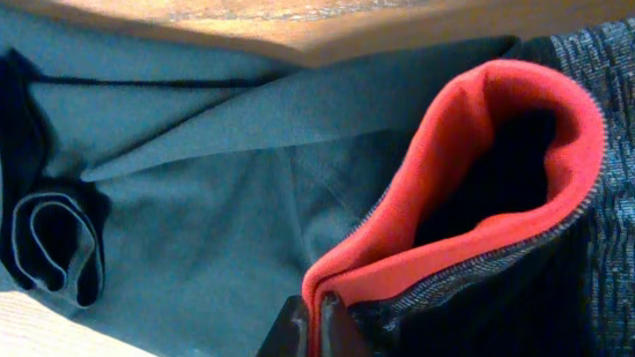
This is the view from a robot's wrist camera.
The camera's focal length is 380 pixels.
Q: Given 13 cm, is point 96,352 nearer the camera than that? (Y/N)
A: N
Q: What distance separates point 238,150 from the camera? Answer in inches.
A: 6.4 in
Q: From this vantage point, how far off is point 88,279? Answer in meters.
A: 0.190 m
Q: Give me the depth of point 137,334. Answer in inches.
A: 7.3 in
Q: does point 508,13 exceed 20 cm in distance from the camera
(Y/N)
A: N
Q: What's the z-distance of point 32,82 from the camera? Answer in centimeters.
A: 19.5 cm
